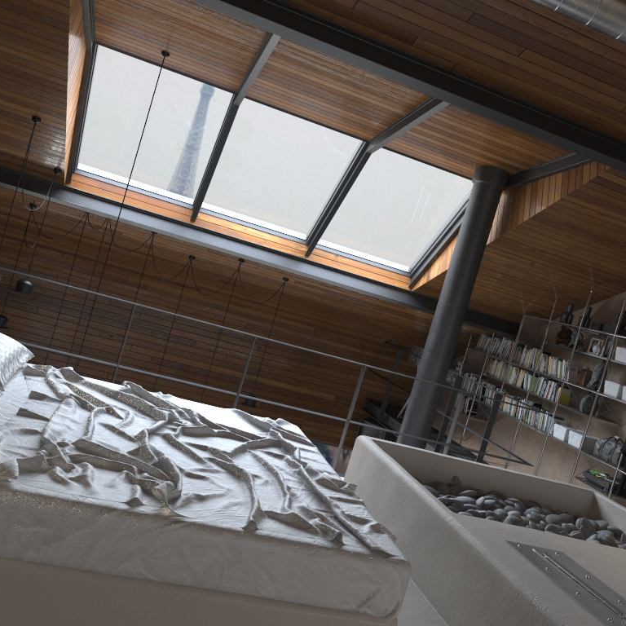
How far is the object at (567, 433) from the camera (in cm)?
734.0
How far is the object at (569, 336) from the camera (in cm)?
780.6
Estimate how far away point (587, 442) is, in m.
7.016
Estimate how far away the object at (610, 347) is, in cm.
705.6
